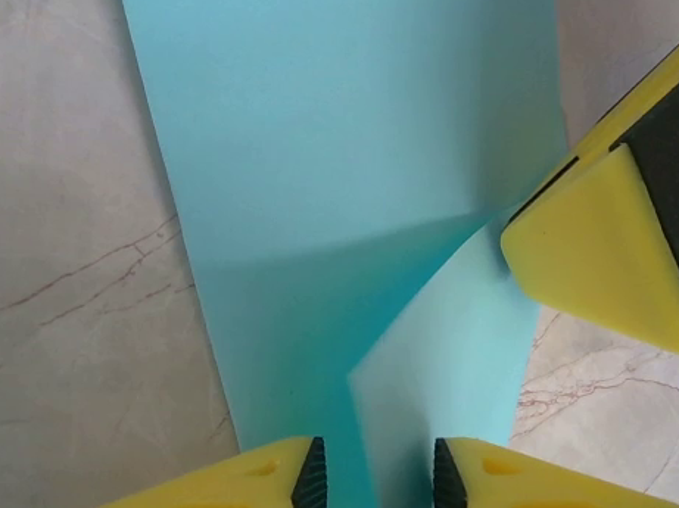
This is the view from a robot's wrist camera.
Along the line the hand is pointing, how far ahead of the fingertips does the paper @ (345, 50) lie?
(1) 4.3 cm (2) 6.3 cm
1

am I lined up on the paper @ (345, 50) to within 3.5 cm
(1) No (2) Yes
1

